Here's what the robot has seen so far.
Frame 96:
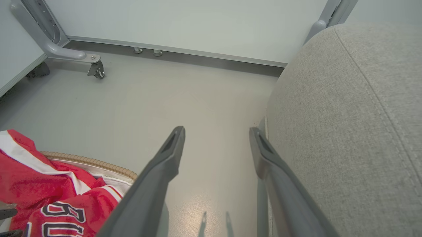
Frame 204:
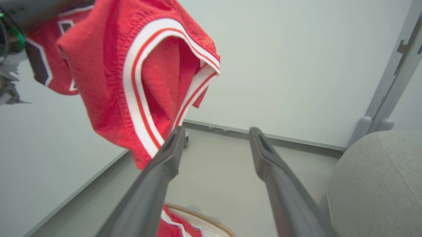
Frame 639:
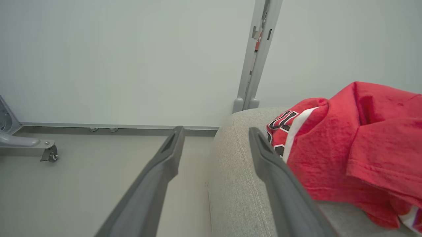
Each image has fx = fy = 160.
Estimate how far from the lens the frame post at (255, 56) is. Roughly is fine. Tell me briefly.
Roughly 60 centimetres from the viewpoint.
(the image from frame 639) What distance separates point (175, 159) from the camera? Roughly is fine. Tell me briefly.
Estimated at 9 centimetres.
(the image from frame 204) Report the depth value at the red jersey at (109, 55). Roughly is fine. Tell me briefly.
The depth is 11 centimetres.
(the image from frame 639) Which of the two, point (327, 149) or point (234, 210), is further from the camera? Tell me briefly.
Point (234, 210).
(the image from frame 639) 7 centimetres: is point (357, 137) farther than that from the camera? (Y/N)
Y
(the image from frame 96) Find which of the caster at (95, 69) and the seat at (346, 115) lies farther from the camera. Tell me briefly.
The caster is farther.
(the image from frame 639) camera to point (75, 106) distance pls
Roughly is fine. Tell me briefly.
Around 66 centimetres.
